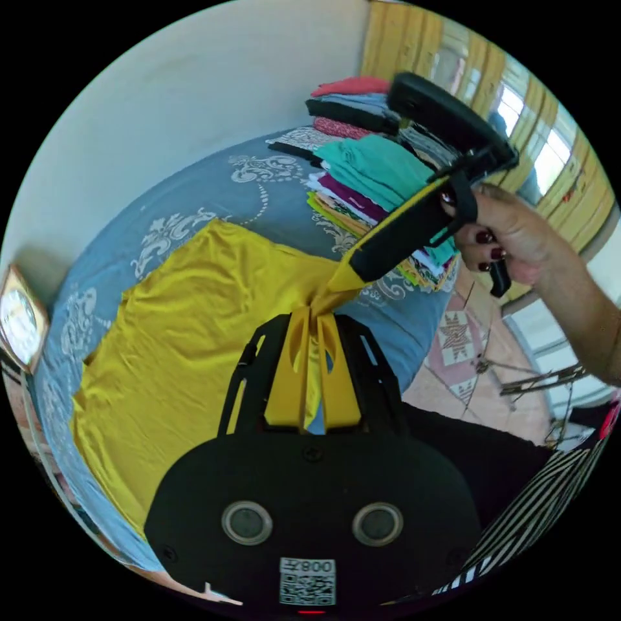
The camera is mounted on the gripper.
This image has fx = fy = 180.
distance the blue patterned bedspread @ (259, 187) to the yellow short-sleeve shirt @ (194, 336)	0.591 metres
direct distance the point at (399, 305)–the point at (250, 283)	0.377 metres
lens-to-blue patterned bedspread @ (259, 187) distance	0.581 metres
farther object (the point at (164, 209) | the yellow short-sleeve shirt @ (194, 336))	the point at (164, 209)
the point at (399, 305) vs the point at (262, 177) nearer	the point at (399, 305)
